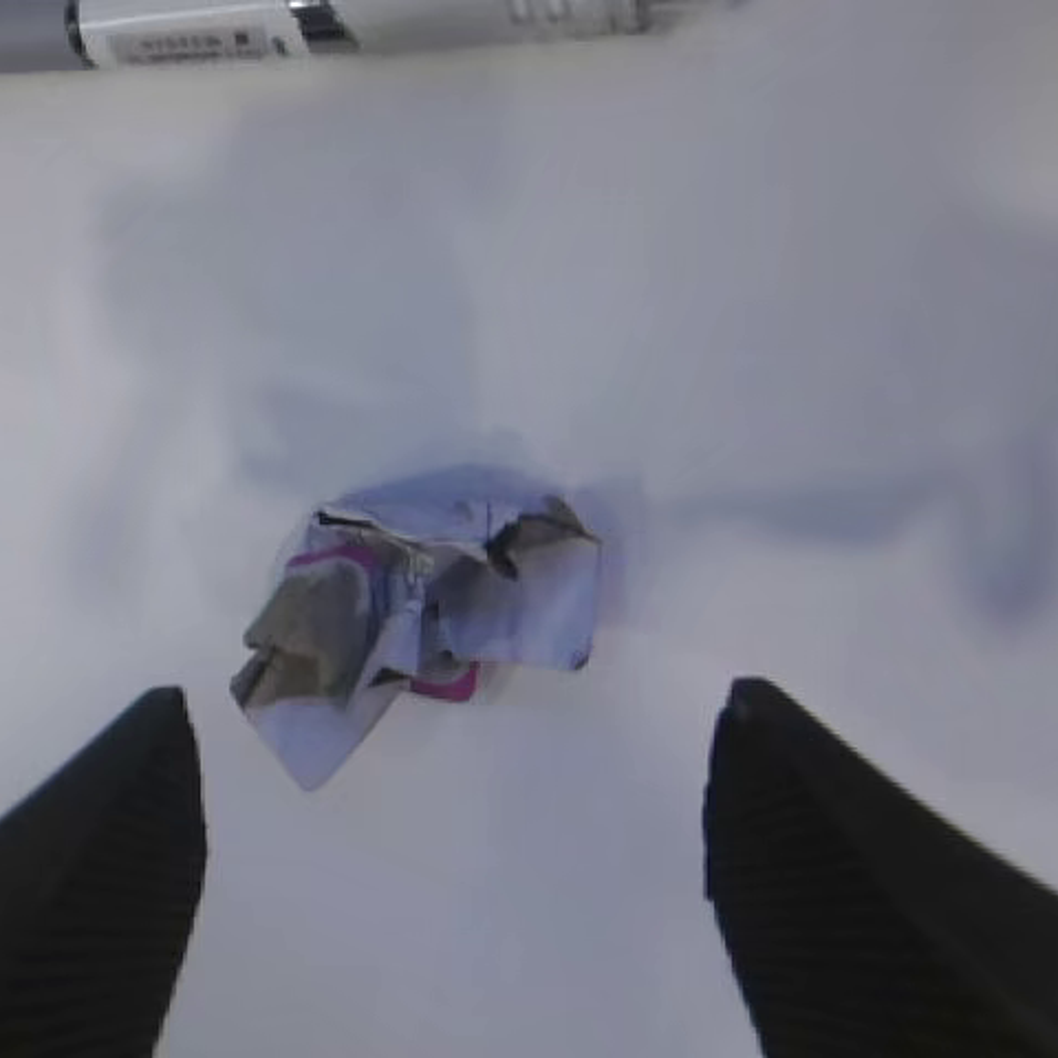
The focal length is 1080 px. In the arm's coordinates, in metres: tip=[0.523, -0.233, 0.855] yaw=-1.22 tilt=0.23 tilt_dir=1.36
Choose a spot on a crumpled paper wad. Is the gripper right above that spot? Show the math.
Crumpled paper wad: pixel (411, 620)
Going straight down, the gripper lands at: (492, 579)
Gap right in the picture ≈ -0.011 m
Gap up in the picture ≈ -0.004 m
Picture right, in the arm's axes = (cos(yaw), sin(yaw)) = (cos(-1.22), sin(-1.22)) = (0.344, -0.939)
Picture up, in the arm's axes = (-sin(yaw), cos(yaw)) = (0.939, 0.344)
Move = gap right · picture right + gap up · picture up = -0.011 · (0.344, -0.939) + (-0.004) · (0.939, 0.344) = (-0.008, 0.009) m
Goal = tip + move = (0.523, -0.233) + (-0.008, 0.009) = (0.515, -0.224) m
Length of the move = √((-0.008)² + 0.009²) = 0.012 m
Lined up (within 0.02 m)? 0.012 < 0.02, so yes
